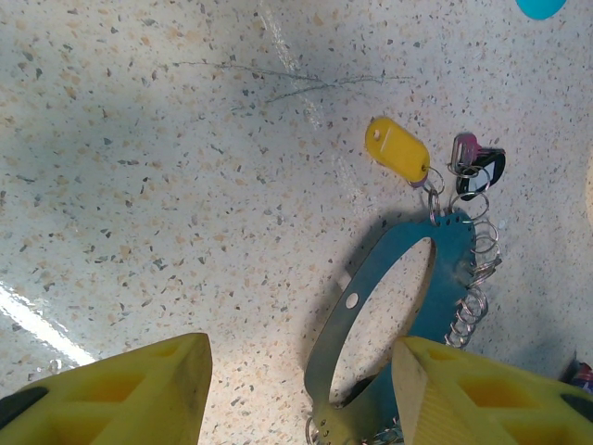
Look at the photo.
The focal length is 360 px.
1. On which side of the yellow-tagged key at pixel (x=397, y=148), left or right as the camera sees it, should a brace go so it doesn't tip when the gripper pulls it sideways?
Left
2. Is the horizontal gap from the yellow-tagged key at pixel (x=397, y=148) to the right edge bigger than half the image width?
No
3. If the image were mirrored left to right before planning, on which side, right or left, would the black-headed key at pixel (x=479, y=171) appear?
Left
